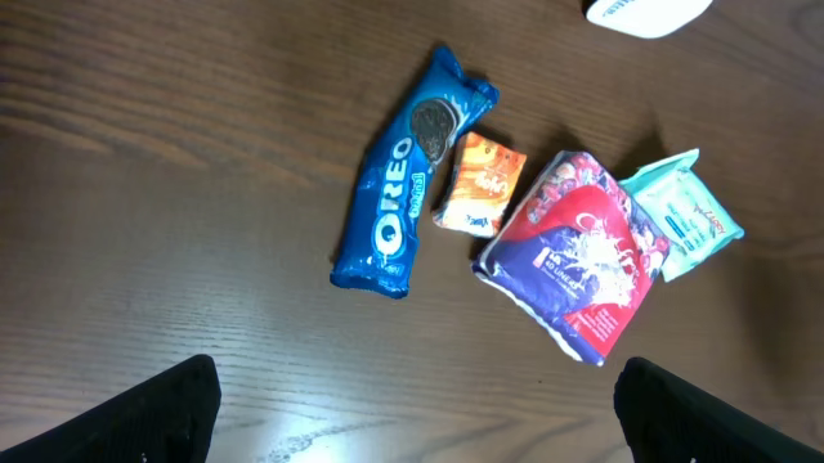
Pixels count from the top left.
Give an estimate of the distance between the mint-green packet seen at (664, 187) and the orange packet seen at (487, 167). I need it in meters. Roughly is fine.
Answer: 0.16 m.
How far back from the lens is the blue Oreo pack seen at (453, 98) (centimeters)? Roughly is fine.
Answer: 31 cm.
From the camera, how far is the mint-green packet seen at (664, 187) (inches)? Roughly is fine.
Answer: 14 in.
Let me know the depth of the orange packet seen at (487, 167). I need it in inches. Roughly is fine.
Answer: 12 in.
